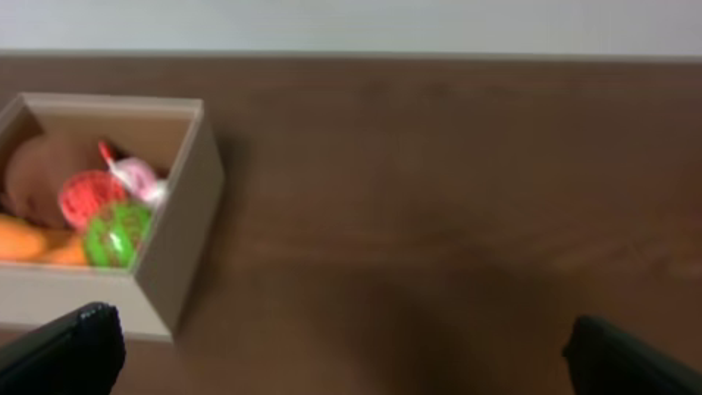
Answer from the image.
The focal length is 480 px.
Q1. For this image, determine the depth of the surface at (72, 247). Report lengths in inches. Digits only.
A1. 14.7

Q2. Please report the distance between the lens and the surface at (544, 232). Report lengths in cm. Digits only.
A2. 46.4

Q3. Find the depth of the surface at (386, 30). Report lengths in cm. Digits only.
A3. 63.9

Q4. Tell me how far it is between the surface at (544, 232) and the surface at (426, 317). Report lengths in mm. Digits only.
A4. 151

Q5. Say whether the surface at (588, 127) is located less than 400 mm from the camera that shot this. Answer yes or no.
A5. no

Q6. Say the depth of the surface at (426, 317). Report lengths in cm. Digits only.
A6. 40.7

